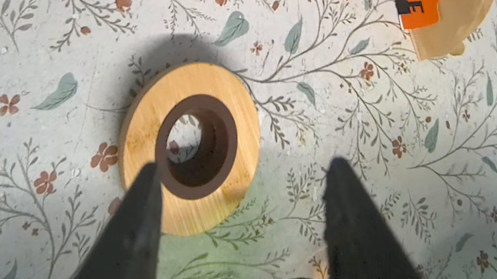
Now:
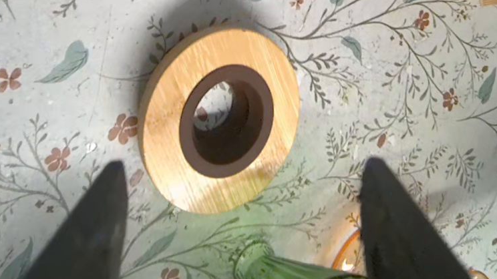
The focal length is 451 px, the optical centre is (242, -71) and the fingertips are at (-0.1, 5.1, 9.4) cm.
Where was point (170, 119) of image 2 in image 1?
[147, 140]
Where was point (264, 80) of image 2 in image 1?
[228, 109]
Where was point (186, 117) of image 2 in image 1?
[161, 141]
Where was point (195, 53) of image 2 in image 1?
[169, 83]
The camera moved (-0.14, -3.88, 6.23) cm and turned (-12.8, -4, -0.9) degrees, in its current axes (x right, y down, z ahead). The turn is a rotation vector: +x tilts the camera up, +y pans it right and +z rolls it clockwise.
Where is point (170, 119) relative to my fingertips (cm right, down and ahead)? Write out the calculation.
Match in image 1: (147, 140)
Lens distortion: small
Corrected for the turn = (147, 140) rotated by (12.8, 4, 0.9) degrees = (183, 24)
Disparity in y = 24 − 119 = -95 px
Pixels from centre = 24 − (-71) = 95 px
Depth = (focal length × move down − pixels from centre × move ahead) ÷ disparity = (451 × (-3.88) − 95 × 6.23) ÷ (-95) = (-1749.88 − 591.85) ÷ (-95) = -2341.73 ÷ (-95) = 24.6 cm
Right of the camera ≈ -3.9 cm
Down from the camera ≈ 9.7 cm
From the fingertips = (right, down, depth) − fingertips = (-3.9, 9.7, 24.6) − (-0.1, 5.1, 9.4) = (-3.8, 4.6, 15.2) cm
Would the fingertips close on that exact spot? no
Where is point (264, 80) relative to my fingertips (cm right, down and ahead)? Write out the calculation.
Match in image 1: (228, 109)
Lens distortion: small
Corrected for the turn = (228, 109) rotated by (12.8, 4, 0.9) degrees = (258, 0)
Disparity in y = 0 − 80 = -80 px
Pixels from centre = 0 − (-71) = 71 px
Depth = (focal length × move down − pixels from centre × move ahead) ÷ disparity = (451 × (-3.88) − 71 × 6.23) ÷ (-80) = (-1749.88 − 442.33) ÷ (-80) = -2192.21 ÷ (-80) = 27.4 cm
Right of the camera ≈ 1.3 cm
Down from the camera ≈ 8.6 cm
From the fingertips = (right, down, depth) − fingertips = (1.3, 8.6, 27.4) − (-0.1, 5.1, 9.4) = (1.4, 3.5, 18.0) cm
Would the fingertips close on that exact spot? no
